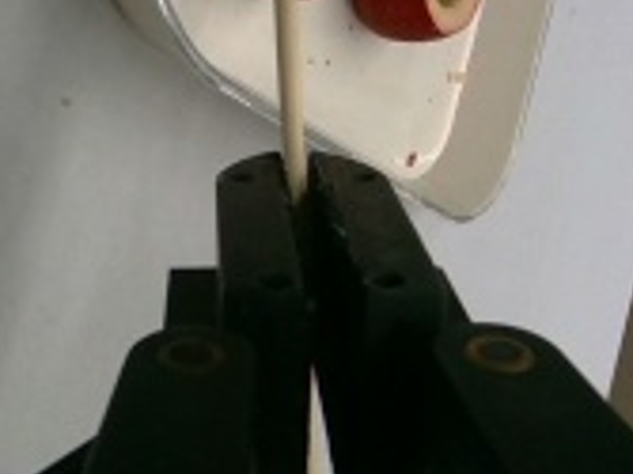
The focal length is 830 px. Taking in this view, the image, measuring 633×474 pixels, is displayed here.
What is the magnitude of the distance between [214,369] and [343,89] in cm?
12.6

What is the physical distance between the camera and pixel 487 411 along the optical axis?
64mm

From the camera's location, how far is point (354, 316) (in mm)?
77

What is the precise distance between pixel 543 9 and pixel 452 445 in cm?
18.8

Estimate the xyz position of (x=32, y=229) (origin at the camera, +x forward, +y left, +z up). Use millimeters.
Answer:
(125, 44, 1)

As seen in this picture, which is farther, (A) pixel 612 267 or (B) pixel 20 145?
(A) pixel 612 267

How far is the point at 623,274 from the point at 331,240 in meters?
0.370

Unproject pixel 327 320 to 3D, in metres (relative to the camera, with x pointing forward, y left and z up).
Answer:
(0.084, -0.001, -0.008)

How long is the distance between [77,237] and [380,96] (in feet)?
0.299

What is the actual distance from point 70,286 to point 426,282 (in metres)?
0.077

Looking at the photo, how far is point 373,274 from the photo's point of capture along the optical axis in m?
0.076

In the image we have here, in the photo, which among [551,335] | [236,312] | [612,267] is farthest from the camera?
[612,267]

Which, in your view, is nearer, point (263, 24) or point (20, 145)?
point (20, 145)

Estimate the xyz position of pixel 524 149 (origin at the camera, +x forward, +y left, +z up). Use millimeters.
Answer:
(288, -70, 30)

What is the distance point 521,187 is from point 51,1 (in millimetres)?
205

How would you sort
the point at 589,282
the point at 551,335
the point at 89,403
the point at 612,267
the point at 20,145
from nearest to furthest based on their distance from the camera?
the point at 20,145, the point at 89,403, the point at 551,335, the point at 589,282, the point at 612,267

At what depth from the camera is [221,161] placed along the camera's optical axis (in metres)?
0.160

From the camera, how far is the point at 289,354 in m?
0.075

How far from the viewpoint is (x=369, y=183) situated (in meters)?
0.094

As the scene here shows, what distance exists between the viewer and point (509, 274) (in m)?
0.297

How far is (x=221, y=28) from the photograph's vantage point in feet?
0.484

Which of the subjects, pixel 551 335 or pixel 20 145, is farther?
pixel 551 335

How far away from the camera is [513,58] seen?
231 millimetres
